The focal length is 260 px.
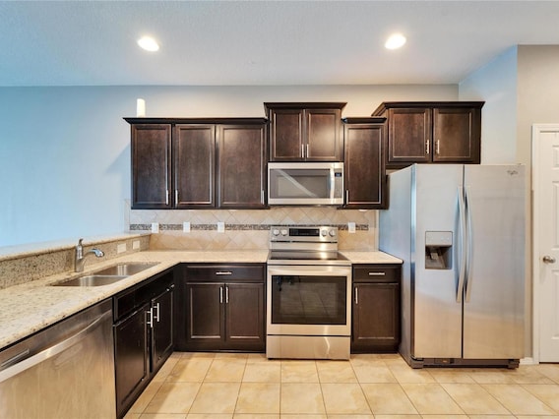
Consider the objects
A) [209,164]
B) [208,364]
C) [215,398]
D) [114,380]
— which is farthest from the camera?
[209,164]

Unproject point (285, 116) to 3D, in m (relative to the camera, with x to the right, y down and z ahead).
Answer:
(0.07, -1.02, 2.86)

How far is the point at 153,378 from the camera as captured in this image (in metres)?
2.20

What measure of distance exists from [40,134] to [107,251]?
6.59 ft

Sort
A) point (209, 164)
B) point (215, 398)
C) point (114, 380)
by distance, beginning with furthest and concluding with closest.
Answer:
point (209, 164)
point (215, 398)
point (114, 380)

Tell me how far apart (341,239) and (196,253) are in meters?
1.74

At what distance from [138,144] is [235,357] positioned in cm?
247

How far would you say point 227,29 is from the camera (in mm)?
2232

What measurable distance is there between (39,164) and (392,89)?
4461 millimetres

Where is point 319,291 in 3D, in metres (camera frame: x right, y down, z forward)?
(0.38, 0.79, 2.50)

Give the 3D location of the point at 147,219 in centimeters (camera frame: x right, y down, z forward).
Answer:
(-164, 13, 328)

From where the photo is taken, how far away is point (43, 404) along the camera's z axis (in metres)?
1.19

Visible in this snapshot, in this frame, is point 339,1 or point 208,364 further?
point 208,364

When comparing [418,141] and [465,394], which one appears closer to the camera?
[465,394]

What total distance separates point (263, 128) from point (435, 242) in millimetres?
2055

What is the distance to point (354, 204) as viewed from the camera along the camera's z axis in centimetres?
287

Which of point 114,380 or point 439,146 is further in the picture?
point 439,146

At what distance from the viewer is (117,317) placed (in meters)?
1.71

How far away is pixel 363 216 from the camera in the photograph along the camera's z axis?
320cm

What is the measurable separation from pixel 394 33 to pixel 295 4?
93cm

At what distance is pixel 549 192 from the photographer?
2371 mm

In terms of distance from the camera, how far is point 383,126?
9.33ft

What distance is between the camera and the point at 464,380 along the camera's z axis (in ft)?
7.20
